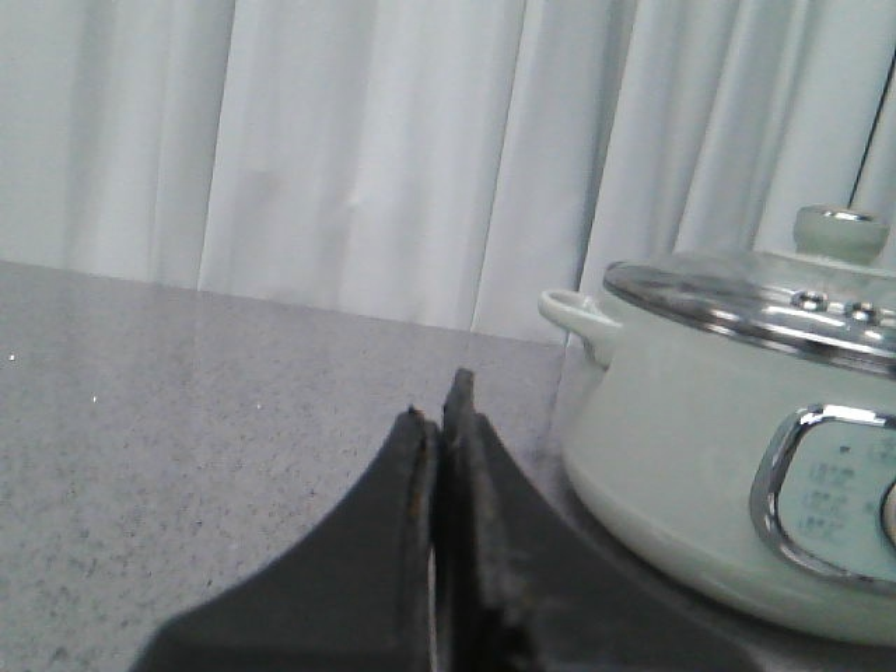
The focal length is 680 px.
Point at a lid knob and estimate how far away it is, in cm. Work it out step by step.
Pixel: (840, 231)
Edge pixels: (835, 259), (846, 207)
Size in the image = sqrt((846 - 835)**2 + (259 - 207)**2) = 53 px
True size ~ 2.8 cm
Distance = focal length * true size / size in the image = 680 * 2.8 / 53 = 35.9 cm
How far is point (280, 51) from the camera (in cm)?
72.9
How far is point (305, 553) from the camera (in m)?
0.07
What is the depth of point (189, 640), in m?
0.05
